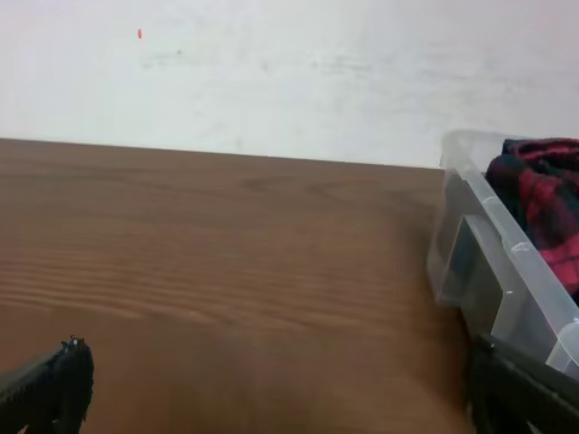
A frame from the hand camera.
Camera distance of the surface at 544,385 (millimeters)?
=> About 70 mm.
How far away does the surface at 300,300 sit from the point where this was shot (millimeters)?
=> About 351 mm.
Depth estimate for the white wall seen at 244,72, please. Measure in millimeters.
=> About 551 mm.
